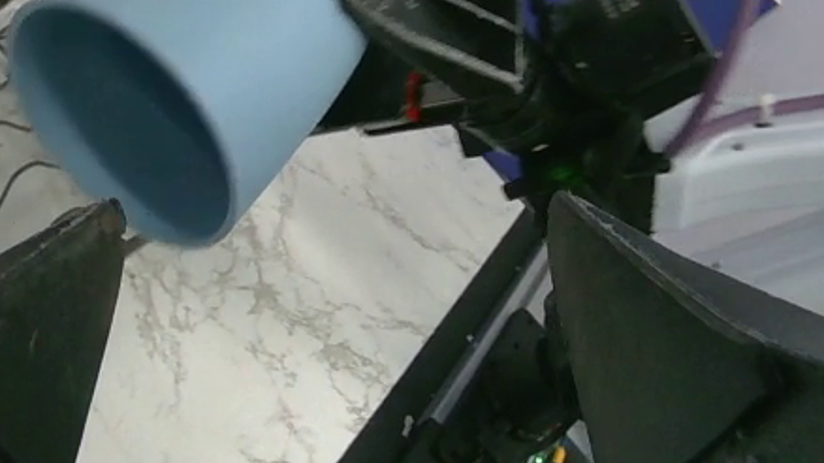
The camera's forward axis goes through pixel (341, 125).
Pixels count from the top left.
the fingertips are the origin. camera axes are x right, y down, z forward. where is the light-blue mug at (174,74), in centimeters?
(-3.6, -3.0, 1.8)
